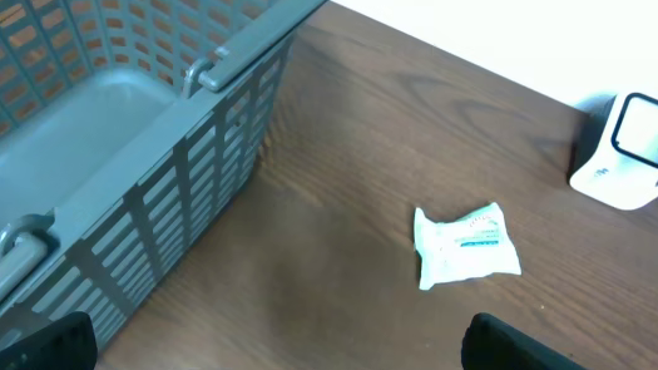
How far do the fingertips need to slide left or right to match up with the packet?
A: left by 20.2 cm
B: right by 20.2 cm
B
Would the gripper still be short of the packet after advancing 40 cm in the direction it points?
A: Yes
B: No
B
